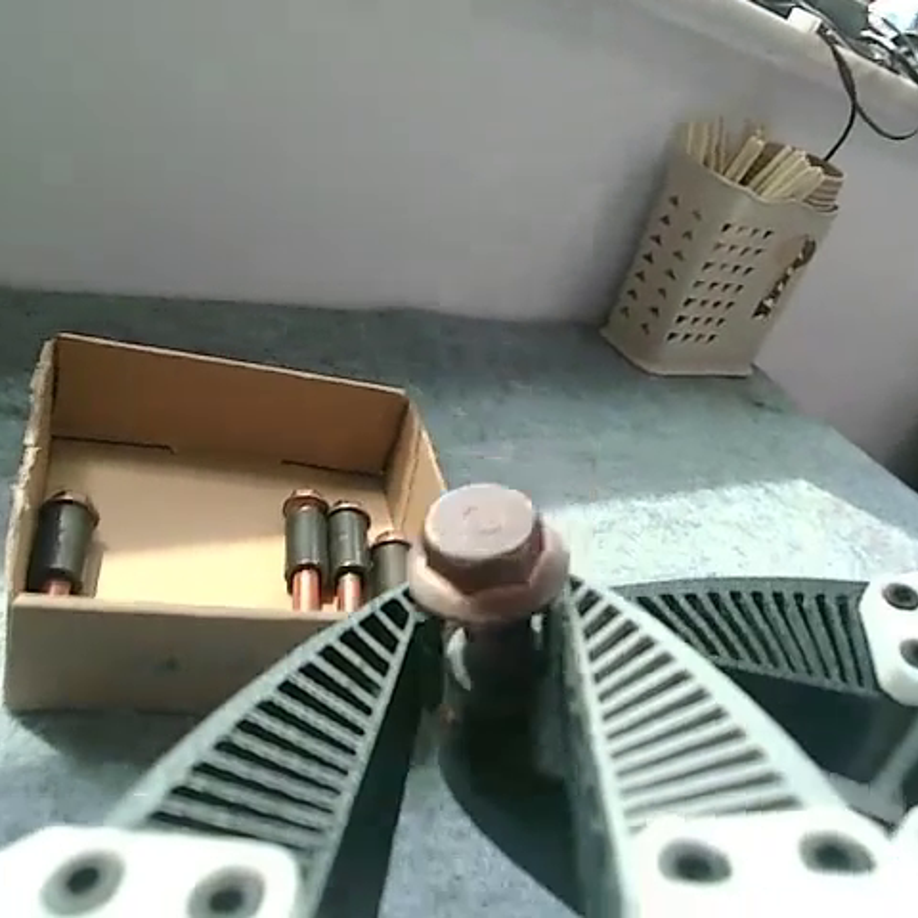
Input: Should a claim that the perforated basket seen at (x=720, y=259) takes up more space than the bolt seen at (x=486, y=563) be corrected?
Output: No
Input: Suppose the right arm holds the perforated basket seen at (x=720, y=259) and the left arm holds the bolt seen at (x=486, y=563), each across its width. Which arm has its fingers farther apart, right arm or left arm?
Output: Right arm
